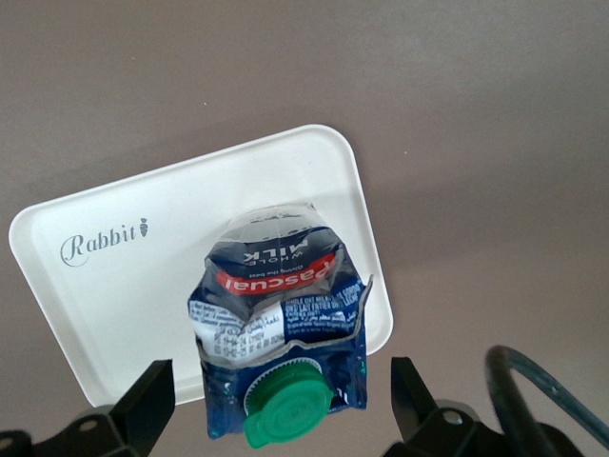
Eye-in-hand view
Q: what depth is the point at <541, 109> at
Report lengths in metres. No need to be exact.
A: About 0.31 metres
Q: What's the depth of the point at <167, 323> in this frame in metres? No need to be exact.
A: About 0.34 metres
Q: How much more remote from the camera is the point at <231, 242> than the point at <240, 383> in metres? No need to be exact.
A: About 0.08 metres
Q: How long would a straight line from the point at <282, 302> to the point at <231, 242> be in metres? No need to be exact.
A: About 0.08 metres
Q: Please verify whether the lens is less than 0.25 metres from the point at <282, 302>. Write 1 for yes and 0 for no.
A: 1
